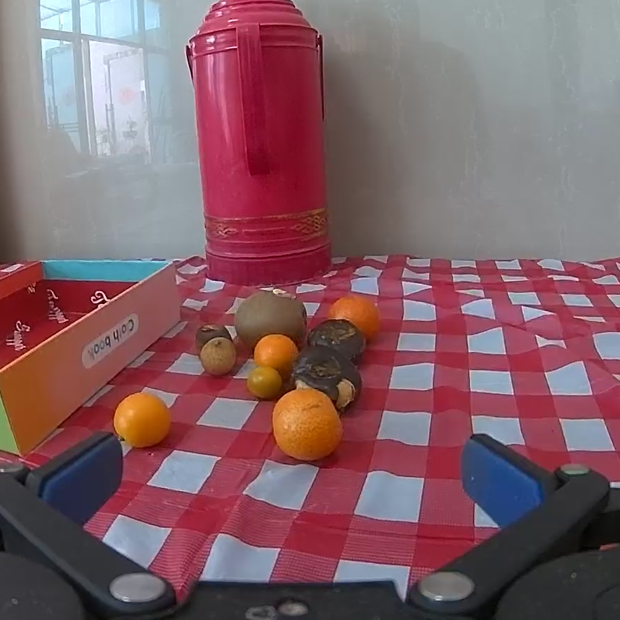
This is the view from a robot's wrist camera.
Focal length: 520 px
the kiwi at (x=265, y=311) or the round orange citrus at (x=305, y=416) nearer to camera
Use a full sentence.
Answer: Between the round orange citrus at (x=305, y=416) and the kiwi at (x=265, y=311), the nearer to the camera turns out to be the round orange citrus.
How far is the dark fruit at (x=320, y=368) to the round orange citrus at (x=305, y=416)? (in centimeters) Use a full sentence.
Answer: Going straight from the dark fruit at (x=320, y=368) to the round orange citrus at (x=305, y=416) covers 6.5 cm.
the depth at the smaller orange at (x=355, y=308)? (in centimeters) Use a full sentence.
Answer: The estimated depth of the smaller orange at (x=355, y=308) from the camera is 40.4 cm.
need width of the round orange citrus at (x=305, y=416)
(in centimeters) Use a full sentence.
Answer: The true width of the round orange citrus at (x=305, y=416) is 3.5 cm.
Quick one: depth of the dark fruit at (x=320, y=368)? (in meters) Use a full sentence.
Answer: From the viewpoint of this photo, the dark fruit at (x=320, y=368) is 0.321 m away.
